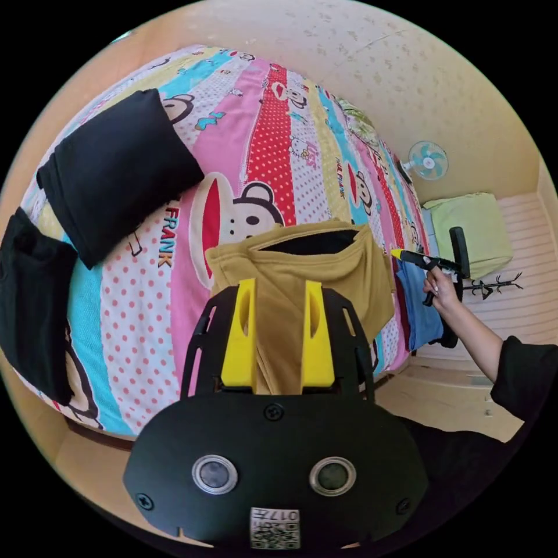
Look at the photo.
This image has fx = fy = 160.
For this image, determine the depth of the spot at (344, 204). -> 39.5 cm.
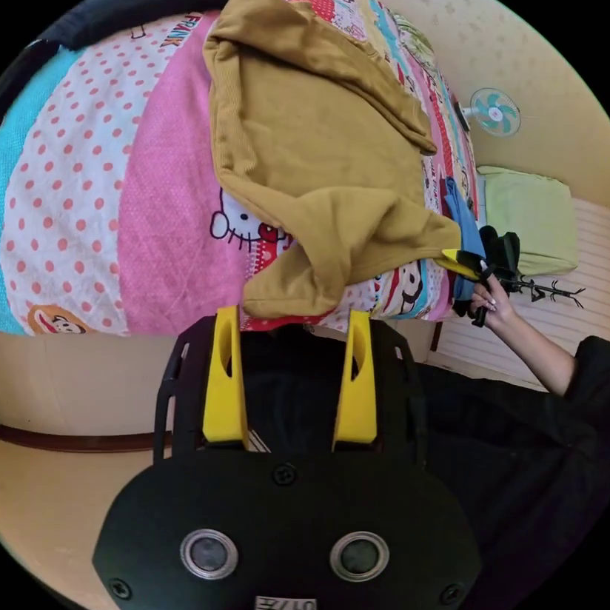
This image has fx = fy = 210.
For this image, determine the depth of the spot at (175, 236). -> 12.2 cm.
